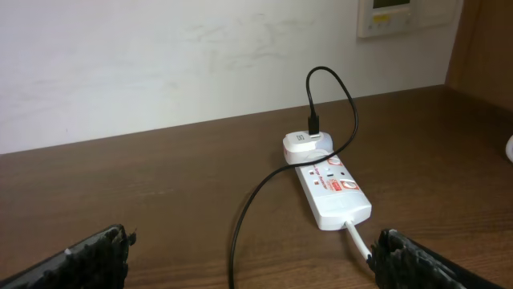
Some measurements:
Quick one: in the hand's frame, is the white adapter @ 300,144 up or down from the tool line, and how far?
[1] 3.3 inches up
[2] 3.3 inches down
2
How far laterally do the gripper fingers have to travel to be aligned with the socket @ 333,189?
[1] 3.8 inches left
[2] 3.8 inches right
2
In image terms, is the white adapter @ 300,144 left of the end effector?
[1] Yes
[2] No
2
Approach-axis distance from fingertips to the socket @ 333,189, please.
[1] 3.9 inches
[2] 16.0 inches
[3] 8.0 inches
3
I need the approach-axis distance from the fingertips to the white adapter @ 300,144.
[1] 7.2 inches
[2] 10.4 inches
2
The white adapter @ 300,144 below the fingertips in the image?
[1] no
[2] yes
1
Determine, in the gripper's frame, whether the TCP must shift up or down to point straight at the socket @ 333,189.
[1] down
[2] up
1
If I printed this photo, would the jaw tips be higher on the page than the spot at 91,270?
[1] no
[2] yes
2
